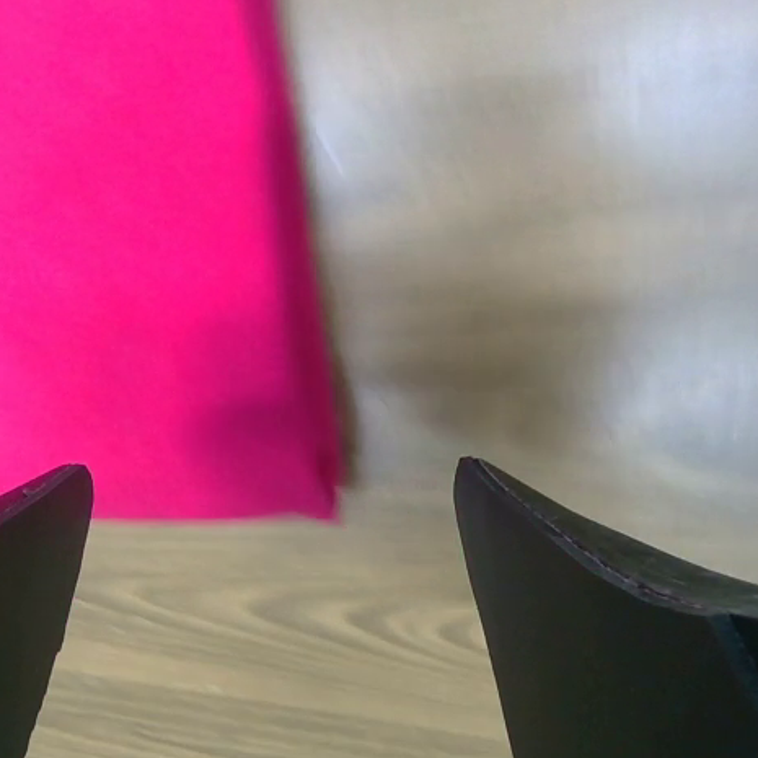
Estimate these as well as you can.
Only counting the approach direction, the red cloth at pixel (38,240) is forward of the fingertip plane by 76 millimetres.
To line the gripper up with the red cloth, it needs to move 70 millimetres to the left.
